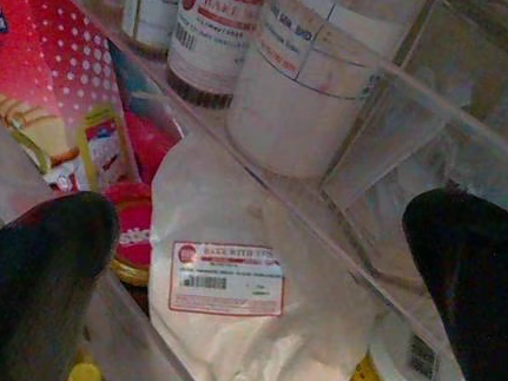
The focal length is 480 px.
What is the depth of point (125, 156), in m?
0.362
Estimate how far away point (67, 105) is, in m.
0.321
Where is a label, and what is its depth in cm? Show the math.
Location: (236, 280)
Edges: (171, 276), (282, 283)
Size in the image = sqrt((282 - 171)^2 + (283 - 276)^2) = 111 px
Actual size: about 5.4 cm
Distance from the camera = focal length * actual size / size in the image = 480 * 5.4 / 111 = 23.4 cm
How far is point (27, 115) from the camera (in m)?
0.333
